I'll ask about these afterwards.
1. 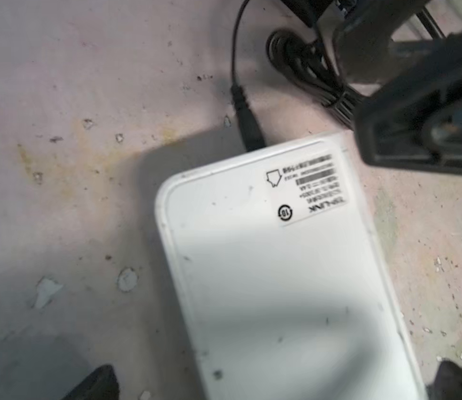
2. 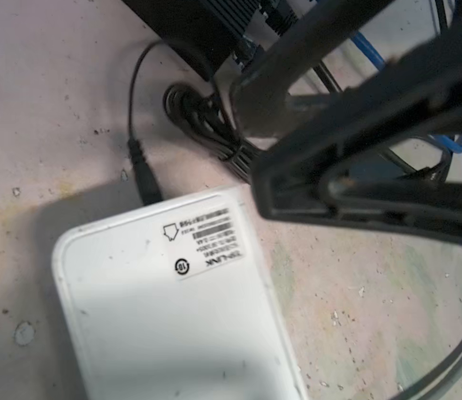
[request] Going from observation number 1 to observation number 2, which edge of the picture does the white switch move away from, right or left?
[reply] right
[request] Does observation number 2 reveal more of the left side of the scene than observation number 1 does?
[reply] no
